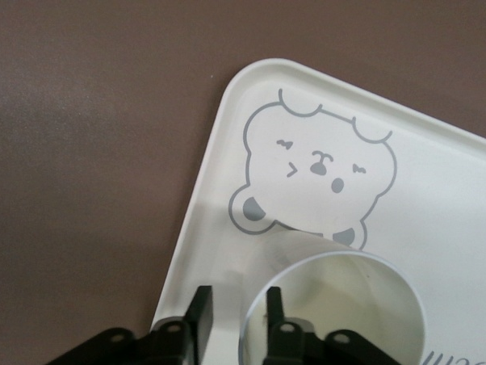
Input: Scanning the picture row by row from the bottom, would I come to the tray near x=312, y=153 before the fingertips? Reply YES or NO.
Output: NO
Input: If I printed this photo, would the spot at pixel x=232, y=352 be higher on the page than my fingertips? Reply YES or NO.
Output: NO
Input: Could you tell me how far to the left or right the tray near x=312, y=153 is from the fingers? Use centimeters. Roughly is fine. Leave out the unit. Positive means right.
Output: 4
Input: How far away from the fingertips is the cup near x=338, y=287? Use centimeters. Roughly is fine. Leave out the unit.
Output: 6
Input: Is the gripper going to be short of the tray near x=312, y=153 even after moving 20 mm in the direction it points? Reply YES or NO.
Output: YES
